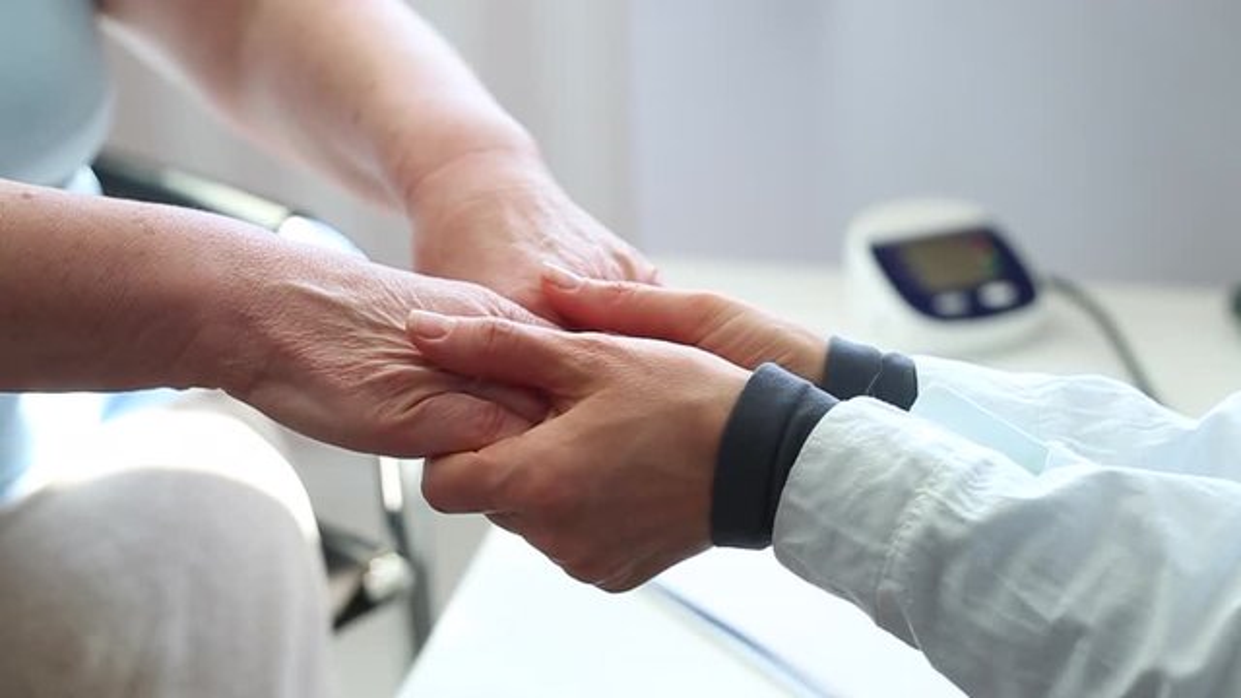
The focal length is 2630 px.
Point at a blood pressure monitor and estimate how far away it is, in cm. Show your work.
Pixel: (937, 278)
Endpoints: (846, 245), (1042, 315)
Size in pixels = √((1042 − 846)² + (315 − 245)²) = 208 px
Real size ≈ 12.0 cm
Distance = focal length × real size ÷ size in pixels = 2630 × 12.0 ÷ 208 = 151.7 cm
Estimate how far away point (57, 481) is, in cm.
128.2
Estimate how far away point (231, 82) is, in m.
1.41
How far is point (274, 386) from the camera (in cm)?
112.9
